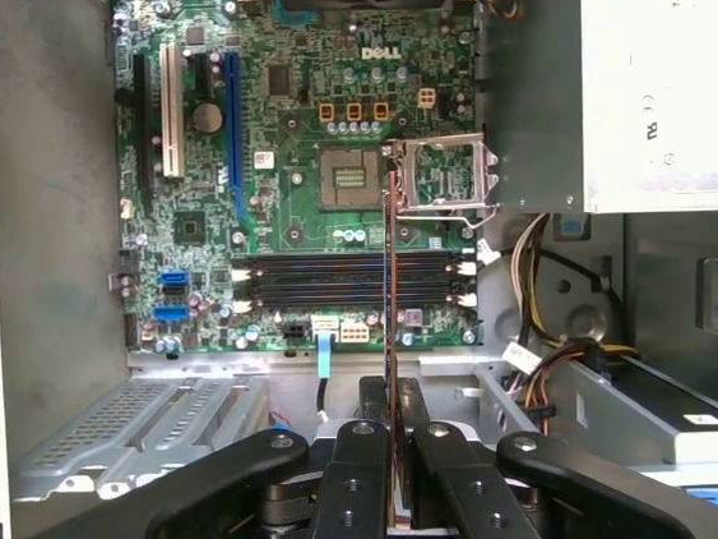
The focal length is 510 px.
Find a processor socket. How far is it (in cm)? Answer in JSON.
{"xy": [351, 175], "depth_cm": 34.4}
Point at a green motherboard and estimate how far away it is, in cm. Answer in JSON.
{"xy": [291, 167], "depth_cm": 34.5}
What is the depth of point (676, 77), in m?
0.201
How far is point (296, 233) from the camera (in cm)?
34.6
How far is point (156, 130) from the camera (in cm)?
34.0
